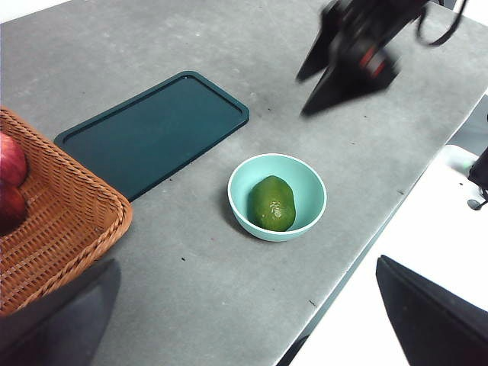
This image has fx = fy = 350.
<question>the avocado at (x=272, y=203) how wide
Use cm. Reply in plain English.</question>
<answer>Measured across, the avocado at (x=272, y=203) comes to 6 centimeters.</answer>
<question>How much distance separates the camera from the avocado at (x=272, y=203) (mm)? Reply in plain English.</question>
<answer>The depth of the avocado at (x=272, y=203) is 420 millimeters.</answer>
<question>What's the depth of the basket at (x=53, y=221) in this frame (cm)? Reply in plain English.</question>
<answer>From where the picture was taken, the basket at (x=53, y=221) is about 42 centimeters away.</answer>
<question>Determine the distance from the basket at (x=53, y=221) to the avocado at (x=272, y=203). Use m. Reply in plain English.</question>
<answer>Measured point to point, the basket at (x=53, y=221) and the avocado at (x=272, y=203) are 0.27 meters apart.</answer>
